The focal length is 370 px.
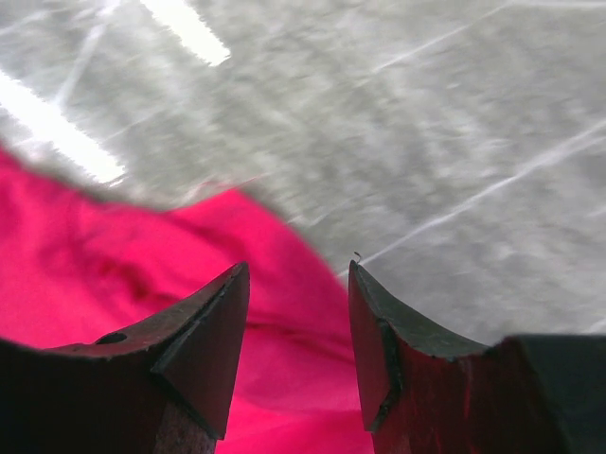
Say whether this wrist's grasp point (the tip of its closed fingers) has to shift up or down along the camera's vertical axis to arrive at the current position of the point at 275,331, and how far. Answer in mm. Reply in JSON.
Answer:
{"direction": "down", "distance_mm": 34}

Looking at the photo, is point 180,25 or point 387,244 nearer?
point 180,25

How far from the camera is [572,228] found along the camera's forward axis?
0.632 feet

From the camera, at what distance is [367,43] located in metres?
0.156

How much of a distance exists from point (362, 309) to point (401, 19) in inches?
4.81

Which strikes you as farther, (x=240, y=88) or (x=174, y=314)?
(x=240, y=88)

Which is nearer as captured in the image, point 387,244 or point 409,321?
point 409,321

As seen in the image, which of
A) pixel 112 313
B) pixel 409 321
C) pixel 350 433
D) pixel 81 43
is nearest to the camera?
pixel 409 321

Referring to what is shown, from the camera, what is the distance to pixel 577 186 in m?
0.185

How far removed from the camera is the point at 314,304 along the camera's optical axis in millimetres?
186

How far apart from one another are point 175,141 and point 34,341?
0.115 meters

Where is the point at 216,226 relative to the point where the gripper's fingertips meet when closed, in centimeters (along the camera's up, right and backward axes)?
(1.8, -3.8, -2.2)

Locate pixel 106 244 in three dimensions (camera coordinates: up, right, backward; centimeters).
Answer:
(-0.9, -9.2, -16.7)

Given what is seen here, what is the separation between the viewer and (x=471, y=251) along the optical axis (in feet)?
0.629

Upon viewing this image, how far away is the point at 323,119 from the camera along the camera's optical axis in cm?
16.4

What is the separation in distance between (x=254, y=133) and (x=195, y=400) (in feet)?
0.371

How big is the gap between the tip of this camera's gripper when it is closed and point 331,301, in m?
0.046

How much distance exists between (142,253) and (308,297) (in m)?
0.080

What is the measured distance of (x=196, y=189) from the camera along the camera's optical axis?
16.9cm

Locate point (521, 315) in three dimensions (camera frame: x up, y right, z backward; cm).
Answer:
(-5.1, 11.8, -20.7)

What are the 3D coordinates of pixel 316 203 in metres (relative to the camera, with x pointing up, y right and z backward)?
(0.010, 0.003, -0.176)

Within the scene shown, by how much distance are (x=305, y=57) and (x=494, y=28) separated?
8.3 centimetres

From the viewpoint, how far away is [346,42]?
0.155 meters

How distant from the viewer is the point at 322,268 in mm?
185

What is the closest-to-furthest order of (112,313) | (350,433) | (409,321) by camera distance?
1. (409,321)
2. (112,313)
3. (350,433)

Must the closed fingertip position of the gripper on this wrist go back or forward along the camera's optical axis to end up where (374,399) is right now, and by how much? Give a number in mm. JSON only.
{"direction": "back", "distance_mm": 62}

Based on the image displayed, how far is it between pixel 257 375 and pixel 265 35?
0.153 meters
